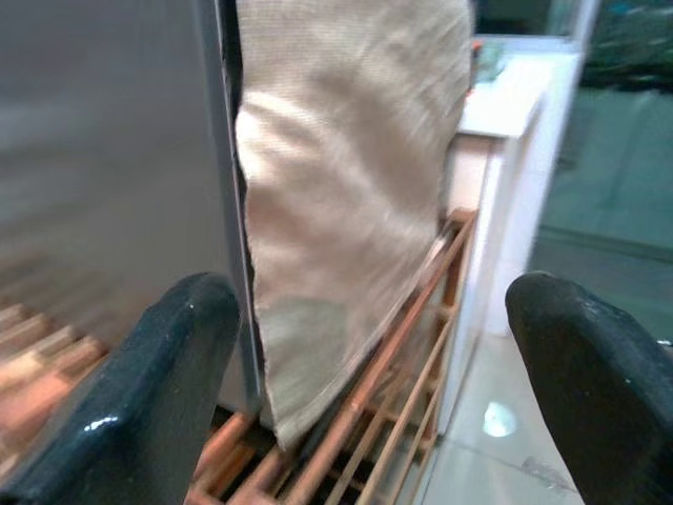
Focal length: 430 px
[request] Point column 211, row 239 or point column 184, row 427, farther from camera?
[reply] Point column 211, row 239.
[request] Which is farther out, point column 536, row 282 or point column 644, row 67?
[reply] Point column 644, row 67.
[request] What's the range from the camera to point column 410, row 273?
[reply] 18.2 inches.
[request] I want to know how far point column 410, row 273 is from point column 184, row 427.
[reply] 16.0 inches.
